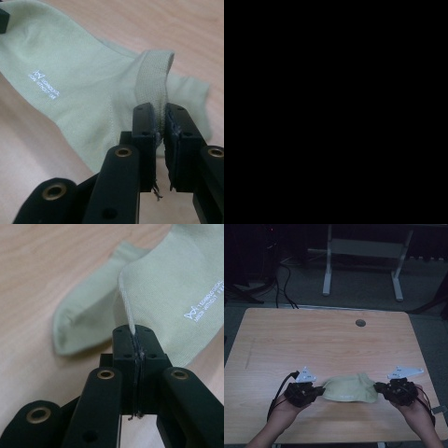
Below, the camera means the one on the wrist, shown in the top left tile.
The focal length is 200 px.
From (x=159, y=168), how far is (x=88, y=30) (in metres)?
0.213

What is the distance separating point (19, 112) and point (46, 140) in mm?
53

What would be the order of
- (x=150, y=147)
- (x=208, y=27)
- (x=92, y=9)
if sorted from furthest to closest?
(x=92, y=9) → (x=208, y=27) → (x=150, y=147)

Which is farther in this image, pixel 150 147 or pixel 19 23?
pixel 19 23

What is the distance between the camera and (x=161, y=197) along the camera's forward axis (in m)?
0.174

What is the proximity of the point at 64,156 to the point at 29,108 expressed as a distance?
0.076 meters

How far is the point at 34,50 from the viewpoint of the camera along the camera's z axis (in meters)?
0.194

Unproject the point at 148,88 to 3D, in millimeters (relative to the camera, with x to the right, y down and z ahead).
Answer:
(20, -13, 109)

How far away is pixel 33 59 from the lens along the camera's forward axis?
7.60 inches

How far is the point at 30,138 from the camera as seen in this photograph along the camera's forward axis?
0.230 meters

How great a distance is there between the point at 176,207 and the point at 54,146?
13.4 centimetres

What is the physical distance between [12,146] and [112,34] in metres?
0.185

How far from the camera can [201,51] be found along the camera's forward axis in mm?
245

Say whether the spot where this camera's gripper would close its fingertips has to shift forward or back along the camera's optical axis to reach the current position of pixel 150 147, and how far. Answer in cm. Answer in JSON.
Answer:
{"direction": "back", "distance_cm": 3.8}

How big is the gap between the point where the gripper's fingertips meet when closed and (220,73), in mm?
166

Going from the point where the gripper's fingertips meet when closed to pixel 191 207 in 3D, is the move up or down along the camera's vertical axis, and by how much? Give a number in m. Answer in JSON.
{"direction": "down", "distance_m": 0.079}

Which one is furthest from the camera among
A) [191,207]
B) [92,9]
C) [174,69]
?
[92,9]

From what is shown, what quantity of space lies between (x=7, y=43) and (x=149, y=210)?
0.642 feet

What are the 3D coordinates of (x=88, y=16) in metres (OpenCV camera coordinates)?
(-0.034, -0.142, 0.307)

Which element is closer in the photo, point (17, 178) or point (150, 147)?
point (150, 147)

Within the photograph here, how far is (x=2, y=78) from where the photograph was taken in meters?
0.277

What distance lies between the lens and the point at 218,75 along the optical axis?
8.89 inches

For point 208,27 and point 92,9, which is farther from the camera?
point 92,9

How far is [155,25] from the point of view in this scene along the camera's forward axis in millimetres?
277

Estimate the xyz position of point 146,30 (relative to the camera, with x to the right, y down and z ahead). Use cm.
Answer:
(4.7, -11.3, 27.6)

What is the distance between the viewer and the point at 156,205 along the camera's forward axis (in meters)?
0.178

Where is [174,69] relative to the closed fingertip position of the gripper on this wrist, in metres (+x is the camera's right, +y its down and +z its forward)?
(0.052, -0.058, 0.129)
